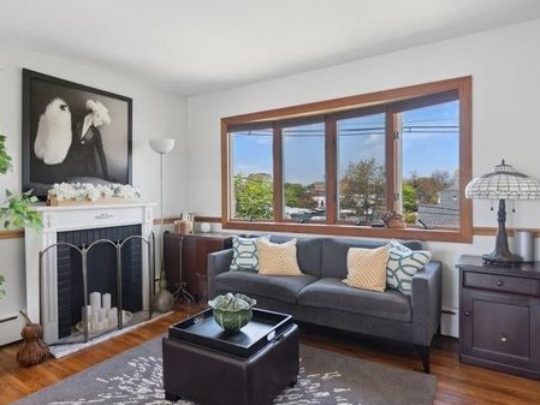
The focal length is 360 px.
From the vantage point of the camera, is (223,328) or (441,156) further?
(441,156)

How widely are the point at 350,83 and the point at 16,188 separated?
330cm

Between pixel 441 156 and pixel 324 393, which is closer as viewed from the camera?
pixel 324 393

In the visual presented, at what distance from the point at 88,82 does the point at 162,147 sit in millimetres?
991

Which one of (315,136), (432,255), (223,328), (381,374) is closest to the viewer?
(223,328)

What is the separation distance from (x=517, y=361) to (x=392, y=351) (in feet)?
2.65

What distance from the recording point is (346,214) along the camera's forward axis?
13.0 feet

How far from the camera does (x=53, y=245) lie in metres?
2.94

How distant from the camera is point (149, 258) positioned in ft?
12.7

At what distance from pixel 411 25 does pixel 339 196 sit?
1723 mm

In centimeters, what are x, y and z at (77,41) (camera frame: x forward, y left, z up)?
(295, 165, 138)

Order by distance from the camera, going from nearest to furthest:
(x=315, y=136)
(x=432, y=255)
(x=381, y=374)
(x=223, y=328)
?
(x=223, y=328), (x=381, y=374), (x=432, y=255), (x=315, y=136)

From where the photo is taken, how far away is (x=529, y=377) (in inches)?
104

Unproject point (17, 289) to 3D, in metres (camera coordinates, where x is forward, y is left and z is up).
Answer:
(2.98, 2.22, -0.76)

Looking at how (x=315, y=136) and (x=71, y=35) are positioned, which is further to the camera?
(x=315, y=136)

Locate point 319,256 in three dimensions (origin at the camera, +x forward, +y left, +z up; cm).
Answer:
(362, -47, -53)

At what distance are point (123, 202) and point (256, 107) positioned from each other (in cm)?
192

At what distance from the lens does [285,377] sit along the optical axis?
224cm

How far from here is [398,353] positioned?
3.01 m

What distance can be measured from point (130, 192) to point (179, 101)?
1644mm

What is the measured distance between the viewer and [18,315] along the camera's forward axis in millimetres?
3009

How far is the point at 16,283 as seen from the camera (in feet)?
9.75

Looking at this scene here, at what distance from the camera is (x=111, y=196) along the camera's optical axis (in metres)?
3.46
